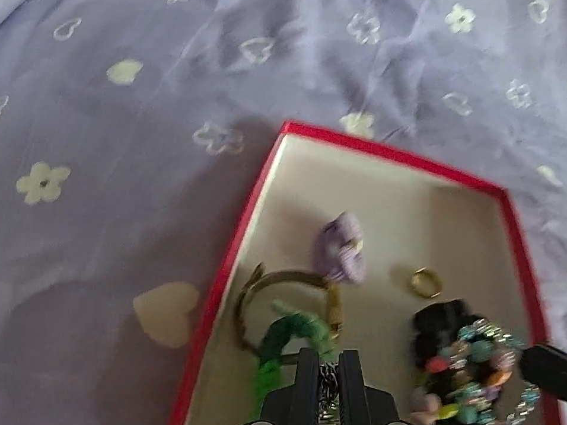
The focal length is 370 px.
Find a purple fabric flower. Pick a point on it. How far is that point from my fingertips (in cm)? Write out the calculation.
Where the fingertips would meet: pixel (325, 363), depth ≈ 13.1 cm
Purple fabric flower: pixel (338, 245), depth ≈ 23.8 cm
Forward = object depth − fingertip depth = 23.8 − 13.1 = 10.7 cm
Right of the fingertips ≈ 0.8 cm
Down from the fingertips ≈ -5.0 cm
Total distance = √(forward² + right² + down²) = √(10.7² + 0.8² + (-5.0)²) = 11.8 cm
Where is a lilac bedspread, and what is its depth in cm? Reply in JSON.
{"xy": [84, 170], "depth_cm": 21.8}
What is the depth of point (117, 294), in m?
0.181
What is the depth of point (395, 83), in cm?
38.3
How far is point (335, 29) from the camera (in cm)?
37.0
